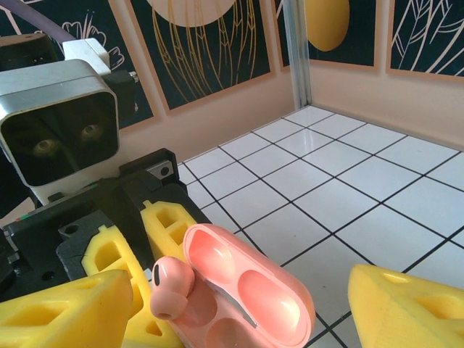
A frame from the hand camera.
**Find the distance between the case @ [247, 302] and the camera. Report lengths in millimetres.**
The camera is 97 mm from the case @ [247, 302].

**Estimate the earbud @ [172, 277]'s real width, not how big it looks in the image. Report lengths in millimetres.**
Best guess: 14 mm.

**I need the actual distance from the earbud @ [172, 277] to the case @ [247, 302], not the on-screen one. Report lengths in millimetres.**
Approximately 28 mm.

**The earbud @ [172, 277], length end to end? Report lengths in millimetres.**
21 mm end to end.

